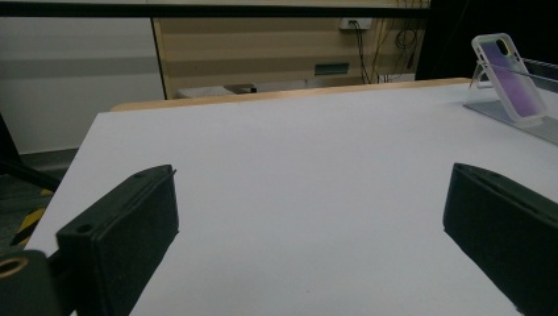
Between the spot at (330, 40) and the phone @ (511, 79), what's the distance? In millimetres, please. A rough figure will do. Digits only.
Answer: 1243
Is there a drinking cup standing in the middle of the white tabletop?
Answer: No, there isn't.
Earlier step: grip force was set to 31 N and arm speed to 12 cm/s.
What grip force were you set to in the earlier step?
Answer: The grip force was set to 31 N.
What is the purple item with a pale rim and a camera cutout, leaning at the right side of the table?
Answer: A phone case, possibly with a phone
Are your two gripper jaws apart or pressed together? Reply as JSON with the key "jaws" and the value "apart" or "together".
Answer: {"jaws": "apart"}
How far off is the phone @ (511, 79) from whoever took this picture? In millimetres, please. A rough figure will do. Digits only.
Answer: 413
closest to cam between the spot at (330, 40) and the spot at (378, 278)?
Answer: spot at (378, 278)
Say the depth of the spot at (432, 149). In millimetres, please. A rough figure will do. Digits only.
Answer: 337
